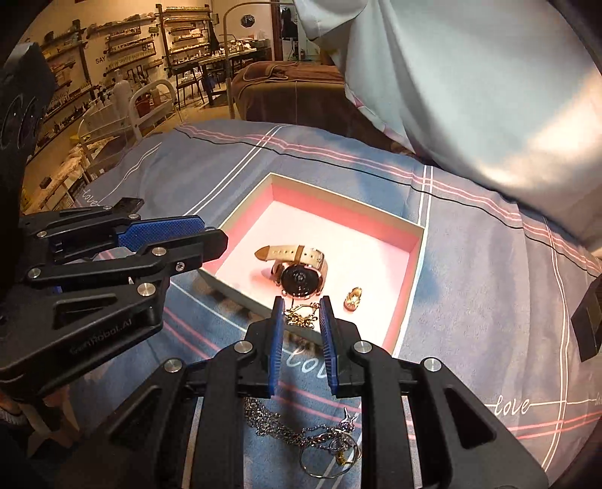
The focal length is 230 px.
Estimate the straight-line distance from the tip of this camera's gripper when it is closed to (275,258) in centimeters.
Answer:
8.2

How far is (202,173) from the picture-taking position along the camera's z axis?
1.248 ft

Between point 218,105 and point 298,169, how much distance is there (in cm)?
319.2

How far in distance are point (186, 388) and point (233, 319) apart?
0.17 meters

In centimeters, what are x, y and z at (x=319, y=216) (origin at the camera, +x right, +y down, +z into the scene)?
(2.5, -3.5, 30.1)

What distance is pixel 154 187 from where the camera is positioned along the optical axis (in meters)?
0.37

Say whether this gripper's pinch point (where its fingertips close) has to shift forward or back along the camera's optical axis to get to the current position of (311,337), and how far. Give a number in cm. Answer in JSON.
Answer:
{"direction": "forward", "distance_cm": 6.8}

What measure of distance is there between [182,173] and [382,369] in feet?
1.46

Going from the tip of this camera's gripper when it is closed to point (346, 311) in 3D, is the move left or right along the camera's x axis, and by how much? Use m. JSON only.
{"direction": "right", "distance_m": 0.046}

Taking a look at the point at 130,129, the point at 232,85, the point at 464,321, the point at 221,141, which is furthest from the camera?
the point at 232,85

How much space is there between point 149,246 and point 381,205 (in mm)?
291

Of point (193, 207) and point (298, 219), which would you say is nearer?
point (298, 219)

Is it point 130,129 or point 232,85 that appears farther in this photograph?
point 232,85

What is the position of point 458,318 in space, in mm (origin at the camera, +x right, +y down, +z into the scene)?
(182, 87, 210)

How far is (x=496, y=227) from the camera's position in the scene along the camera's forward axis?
272 millimetres

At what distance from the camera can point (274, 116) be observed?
1066mm

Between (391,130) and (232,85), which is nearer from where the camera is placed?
(391,130)

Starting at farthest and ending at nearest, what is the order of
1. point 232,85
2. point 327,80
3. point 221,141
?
1. point 232,85
2. point 327,80
3. point 221,141

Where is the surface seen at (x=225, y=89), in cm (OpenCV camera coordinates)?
(-115.9, -236.6, 285.8)

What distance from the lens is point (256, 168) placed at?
378 millimetres

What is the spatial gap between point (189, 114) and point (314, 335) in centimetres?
354.0

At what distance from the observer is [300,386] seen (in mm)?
183

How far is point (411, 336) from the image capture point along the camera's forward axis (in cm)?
20.9

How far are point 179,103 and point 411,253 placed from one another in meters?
4.25

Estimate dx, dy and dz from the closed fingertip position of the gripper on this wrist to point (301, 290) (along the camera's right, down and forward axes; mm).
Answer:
(0, 10, 96)

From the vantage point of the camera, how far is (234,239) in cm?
26.5

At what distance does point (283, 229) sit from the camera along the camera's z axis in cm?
29.1
